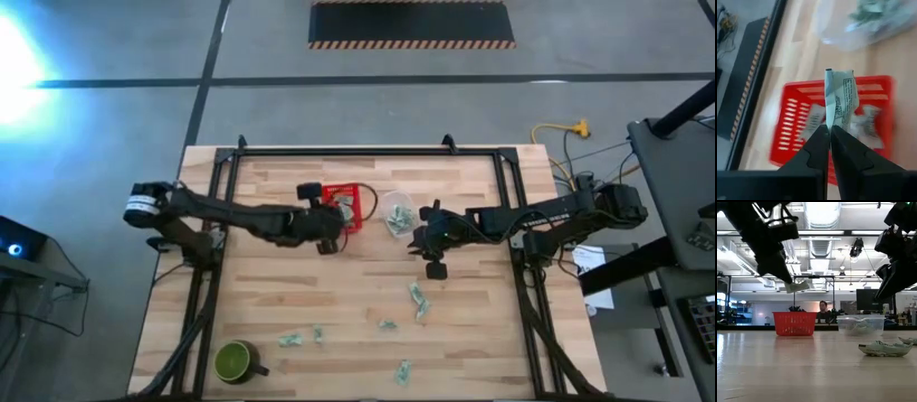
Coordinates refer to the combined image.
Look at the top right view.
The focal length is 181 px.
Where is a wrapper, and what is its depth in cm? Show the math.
Pixel: (840, 96)
Opposite edges: (825, 99), (858, 99)
Size in the image = 858 - 825 = 33 px
Actual size ≈ 2.3 cm
Depth = focal length · actual size / size in the image = 181 · 2.3 / 33 = 12.6 cm
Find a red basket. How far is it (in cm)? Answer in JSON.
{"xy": [792, 119], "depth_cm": 26.5}
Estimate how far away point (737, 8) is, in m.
2.552
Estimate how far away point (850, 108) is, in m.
0.118
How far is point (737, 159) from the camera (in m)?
0.357
